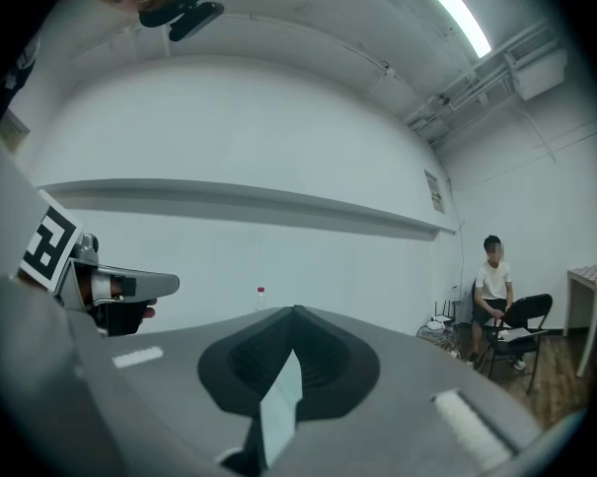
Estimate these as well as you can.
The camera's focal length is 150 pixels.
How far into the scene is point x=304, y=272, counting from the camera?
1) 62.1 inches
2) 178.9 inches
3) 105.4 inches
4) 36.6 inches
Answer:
4)
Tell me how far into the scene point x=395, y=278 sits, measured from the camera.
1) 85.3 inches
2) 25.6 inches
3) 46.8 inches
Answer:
3)
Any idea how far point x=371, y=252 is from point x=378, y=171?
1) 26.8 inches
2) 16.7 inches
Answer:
1)
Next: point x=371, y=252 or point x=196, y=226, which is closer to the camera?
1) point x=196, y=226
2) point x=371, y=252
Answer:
1)
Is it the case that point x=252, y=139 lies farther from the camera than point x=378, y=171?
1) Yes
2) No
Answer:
2)
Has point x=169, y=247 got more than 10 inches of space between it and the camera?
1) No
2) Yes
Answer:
2)
